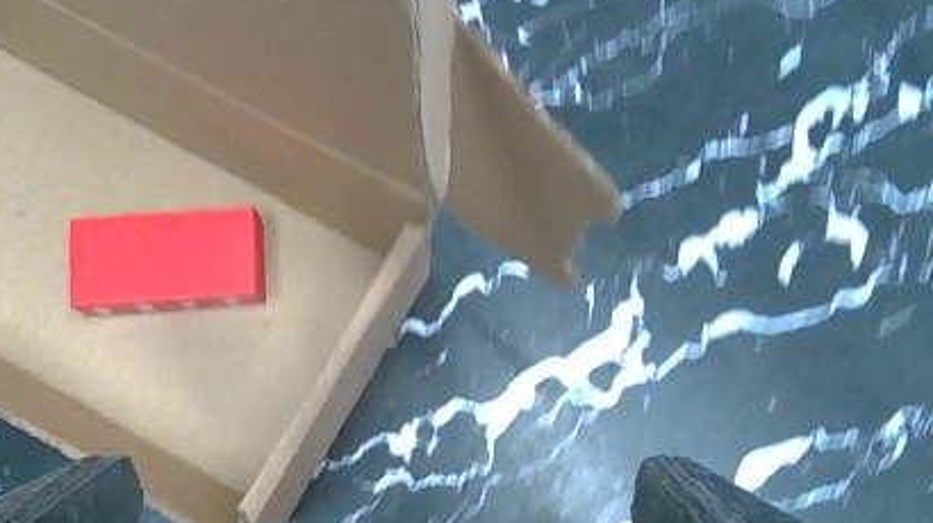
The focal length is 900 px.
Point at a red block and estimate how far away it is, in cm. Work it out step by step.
Location: (176, 258)
Opposite edges: (71, 267), (262, 255)
Apparent size = √((262 − 71)² + (267 − 255)²) = 191 px
True size ≈ 5.9 cm
Distance from the camera = focal length × true size / apparent size = 900 × 5.9 / 191 = 27.8 cm
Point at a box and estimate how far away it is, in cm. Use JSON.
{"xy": [114, 14], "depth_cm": 23.0}
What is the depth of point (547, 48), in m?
0.299
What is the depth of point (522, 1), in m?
0.303
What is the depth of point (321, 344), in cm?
28.1
